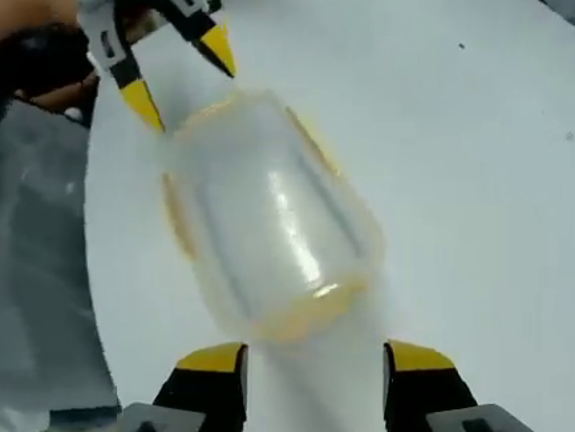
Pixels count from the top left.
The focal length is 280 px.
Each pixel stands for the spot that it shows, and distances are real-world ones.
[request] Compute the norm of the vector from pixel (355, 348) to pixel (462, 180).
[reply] 18.2 cm
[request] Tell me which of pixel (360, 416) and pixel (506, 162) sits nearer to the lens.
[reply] pixel (360, 416)
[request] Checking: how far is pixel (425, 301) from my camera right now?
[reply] 19.6 cm
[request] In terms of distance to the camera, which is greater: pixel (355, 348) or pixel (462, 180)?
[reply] pixel (462, 180)
